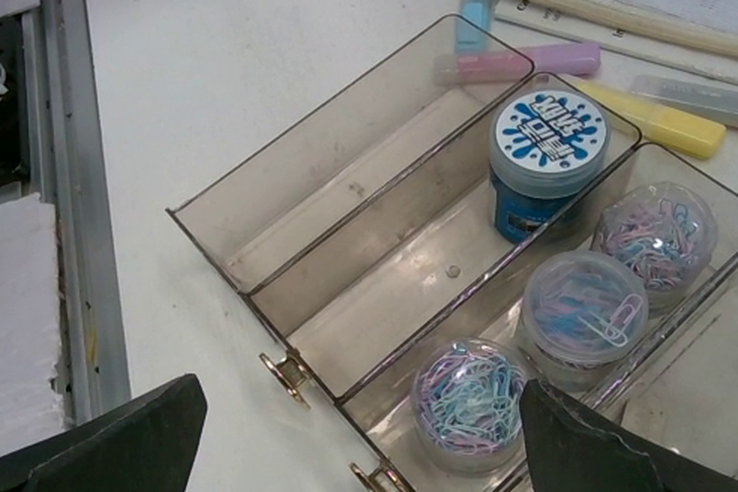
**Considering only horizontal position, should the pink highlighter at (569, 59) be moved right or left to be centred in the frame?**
Left.

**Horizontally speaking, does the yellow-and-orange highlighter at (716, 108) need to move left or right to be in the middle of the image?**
Left.

